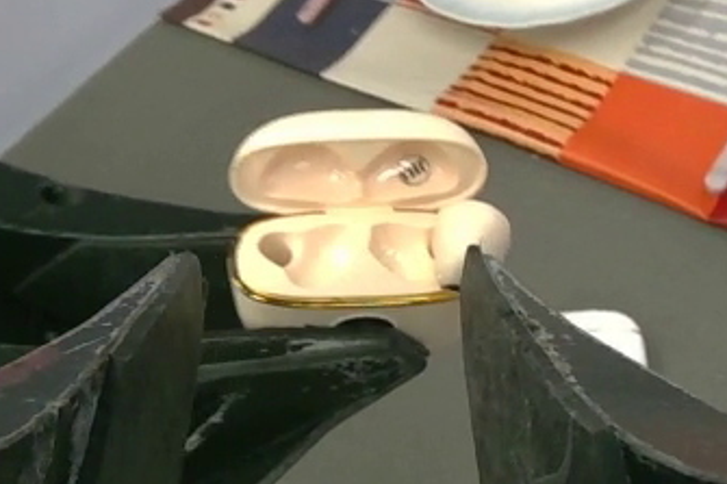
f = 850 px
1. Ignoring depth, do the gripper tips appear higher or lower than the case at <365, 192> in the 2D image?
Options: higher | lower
lower
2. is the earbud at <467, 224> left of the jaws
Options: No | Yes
No
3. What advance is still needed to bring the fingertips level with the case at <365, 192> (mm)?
30 millimeters
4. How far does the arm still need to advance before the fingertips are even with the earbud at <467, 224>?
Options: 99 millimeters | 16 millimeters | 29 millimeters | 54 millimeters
16 millimeters
